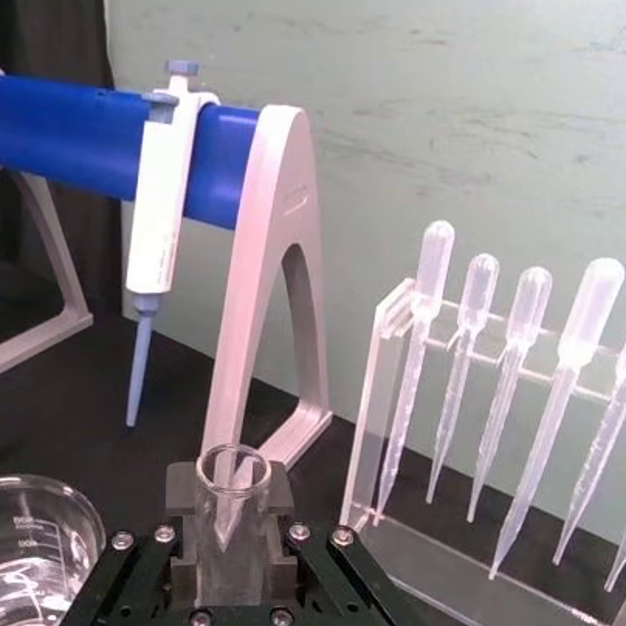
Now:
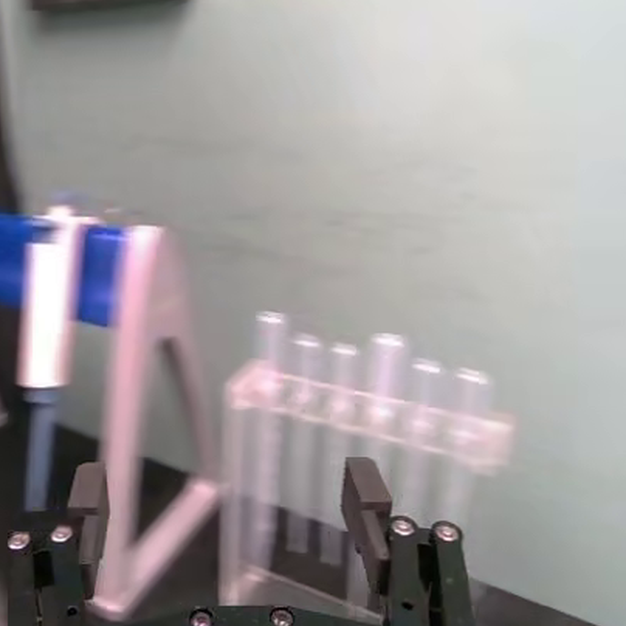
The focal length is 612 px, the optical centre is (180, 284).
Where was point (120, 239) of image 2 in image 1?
[243, 121]
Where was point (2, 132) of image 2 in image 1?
[96, 8]
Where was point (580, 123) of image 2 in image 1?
out of view
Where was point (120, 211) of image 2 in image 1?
[225, 98]
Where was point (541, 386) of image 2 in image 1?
out of view
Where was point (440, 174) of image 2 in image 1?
out of view
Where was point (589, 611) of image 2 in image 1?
out of view
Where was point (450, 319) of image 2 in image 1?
[610, 244]
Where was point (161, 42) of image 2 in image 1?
out of view
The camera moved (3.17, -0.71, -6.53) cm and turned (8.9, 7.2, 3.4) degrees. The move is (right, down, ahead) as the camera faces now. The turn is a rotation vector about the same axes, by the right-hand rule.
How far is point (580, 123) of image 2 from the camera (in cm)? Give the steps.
Match in image 1: out of view, so can't triangulate
Estimated depth ≈ 59.5 cm
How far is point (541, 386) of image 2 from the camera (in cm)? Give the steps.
Match in image 1: out of view, so can't triangulate
Estimated depth ≈ 69.2 cm
